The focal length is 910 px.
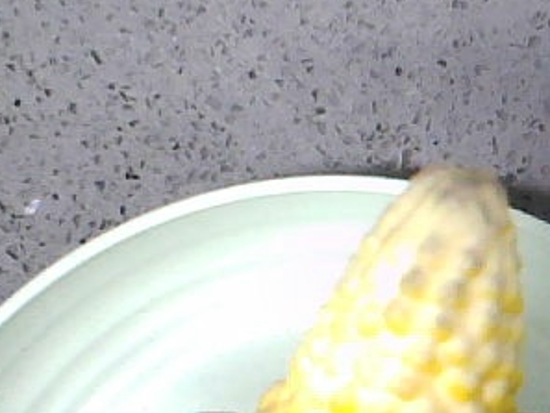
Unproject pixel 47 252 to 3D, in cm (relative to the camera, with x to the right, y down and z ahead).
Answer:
(-5.4, 1.1, 22.7)

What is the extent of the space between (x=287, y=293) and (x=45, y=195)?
6.5 cm

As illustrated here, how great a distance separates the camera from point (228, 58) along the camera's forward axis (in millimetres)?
230

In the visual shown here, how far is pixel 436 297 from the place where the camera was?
0.10 meters

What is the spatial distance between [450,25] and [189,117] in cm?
6.8

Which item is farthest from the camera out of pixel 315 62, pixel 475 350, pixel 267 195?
pixel 315 62

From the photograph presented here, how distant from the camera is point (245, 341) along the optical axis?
0.689 ft

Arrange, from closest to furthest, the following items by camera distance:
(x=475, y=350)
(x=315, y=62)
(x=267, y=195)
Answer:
(x=475, y=350)
(x=267, y=195)
(x=315, y=62)

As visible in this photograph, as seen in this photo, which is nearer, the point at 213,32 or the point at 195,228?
the point at 195,228

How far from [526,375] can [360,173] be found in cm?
6.6

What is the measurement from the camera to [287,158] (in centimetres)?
22.4

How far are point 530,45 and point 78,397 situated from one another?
0.441ft

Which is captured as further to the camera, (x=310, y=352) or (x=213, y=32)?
(x=213, y=32)

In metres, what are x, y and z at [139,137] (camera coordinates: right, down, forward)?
(-0.033, -0.017, 0.229)

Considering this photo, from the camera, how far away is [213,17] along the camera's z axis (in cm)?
23.2

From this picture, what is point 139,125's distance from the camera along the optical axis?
230 mm

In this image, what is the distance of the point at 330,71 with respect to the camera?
226 millimetres

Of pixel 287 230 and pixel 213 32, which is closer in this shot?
pixel 287 230

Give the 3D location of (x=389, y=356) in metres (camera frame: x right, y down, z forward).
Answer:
(0.013, 0.017, 0.101)

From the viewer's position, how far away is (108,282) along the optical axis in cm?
20.2

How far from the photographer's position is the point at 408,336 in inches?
3.97

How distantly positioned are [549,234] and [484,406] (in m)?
0.10
